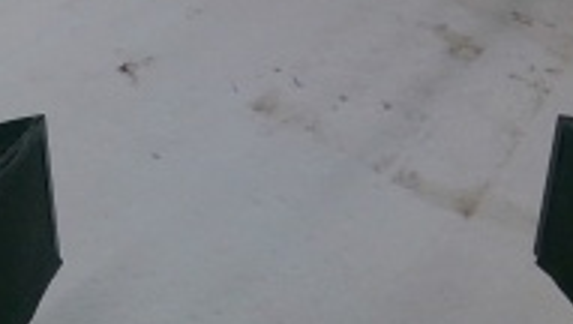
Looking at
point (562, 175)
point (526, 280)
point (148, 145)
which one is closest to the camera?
point (562, 175)

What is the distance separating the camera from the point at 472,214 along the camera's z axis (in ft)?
0.594

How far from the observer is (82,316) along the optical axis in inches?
6.08

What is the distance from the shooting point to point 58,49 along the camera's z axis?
0.741 feet

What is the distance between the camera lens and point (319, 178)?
0.188 m

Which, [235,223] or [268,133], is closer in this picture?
[235,223]

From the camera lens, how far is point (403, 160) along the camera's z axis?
194 mm

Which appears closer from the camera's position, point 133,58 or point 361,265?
point 361,265

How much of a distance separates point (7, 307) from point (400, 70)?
16.4 centimetres

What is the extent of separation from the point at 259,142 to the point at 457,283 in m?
0.070

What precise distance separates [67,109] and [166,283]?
0.075 m

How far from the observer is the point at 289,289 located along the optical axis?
162 millimetres

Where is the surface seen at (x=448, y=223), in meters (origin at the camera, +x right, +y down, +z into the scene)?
(0.043, 0.016, 0.179)

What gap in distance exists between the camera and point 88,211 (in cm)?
17.6

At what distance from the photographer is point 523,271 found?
169 mm

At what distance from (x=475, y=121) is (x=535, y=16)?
0.221 ft

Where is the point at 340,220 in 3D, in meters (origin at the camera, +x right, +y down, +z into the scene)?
(0.014, 0.016, 0.178)

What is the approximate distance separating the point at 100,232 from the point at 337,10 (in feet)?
0.416

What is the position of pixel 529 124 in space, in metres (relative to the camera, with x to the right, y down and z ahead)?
(0.075, -0.012, 0.207)

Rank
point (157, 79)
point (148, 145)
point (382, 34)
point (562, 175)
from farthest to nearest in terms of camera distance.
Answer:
1. point (382, 34)
2. point (157, 79)
3. point (148, 145)
4. point (562, 175)

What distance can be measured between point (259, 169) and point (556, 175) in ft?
0.322

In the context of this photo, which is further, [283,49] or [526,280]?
[283,49]

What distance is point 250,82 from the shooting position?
0.710 ft
